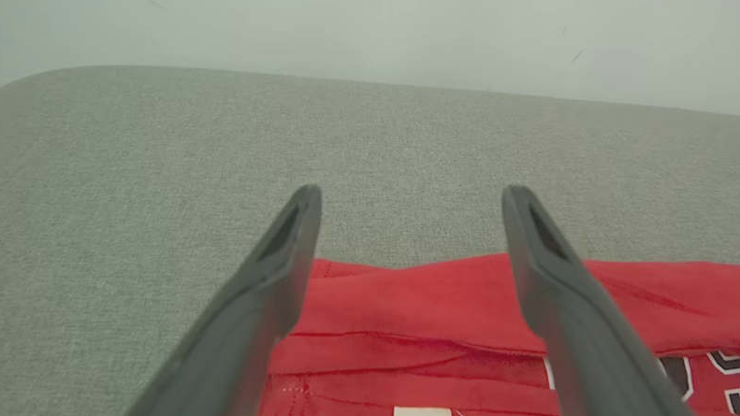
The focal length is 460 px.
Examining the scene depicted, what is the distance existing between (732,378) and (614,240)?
3.85 inches

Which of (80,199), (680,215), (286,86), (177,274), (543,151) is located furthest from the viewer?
(286,86)

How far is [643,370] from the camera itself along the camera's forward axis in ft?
0.21

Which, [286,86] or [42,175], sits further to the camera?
[286,86]

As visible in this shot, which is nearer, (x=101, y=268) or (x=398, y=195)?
(x=101, y=268)

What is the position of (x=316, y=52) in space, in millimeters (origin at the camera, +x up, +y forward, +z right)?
(207, 597, -72)

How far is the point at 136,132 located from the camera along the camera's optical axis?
351mm

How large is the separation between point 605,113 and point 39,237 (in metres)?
0.49

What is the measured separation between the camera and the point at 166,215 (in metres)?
0.29

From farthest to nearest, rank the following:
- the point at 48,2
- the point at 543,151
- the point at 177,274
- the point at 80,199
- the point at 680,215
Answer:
the point at 48,2
the point at 543,151
the point at 680,215
the point at 80,199
the point at 177,274

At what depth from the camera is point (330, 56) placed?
60.1cm

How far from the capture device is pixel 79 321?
0.23 m

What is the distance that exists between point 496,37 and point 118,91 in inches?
17.70

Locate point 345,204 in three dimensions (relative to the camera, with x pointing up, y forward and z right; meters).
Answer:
(0.003, 0.302, -0.016)

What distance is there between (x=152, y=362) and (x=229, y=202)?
105mm

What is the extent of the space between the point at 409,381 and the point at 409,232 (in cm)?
9.6

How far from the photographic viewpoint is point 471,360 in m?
0.23

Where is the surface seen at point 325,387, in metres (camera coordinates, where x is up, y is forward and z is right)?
(-0.078, 0.211, -0.019)

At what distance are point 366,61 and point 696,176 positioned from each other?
1.347 feet

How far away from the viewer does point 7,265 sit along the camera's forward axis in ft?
0.84

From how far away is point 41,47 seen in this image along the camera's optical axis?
0.58 m

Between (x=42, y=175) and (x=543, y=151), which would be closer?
(x=42, y=175)

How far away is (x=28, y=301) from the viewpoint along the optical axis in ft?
0.79
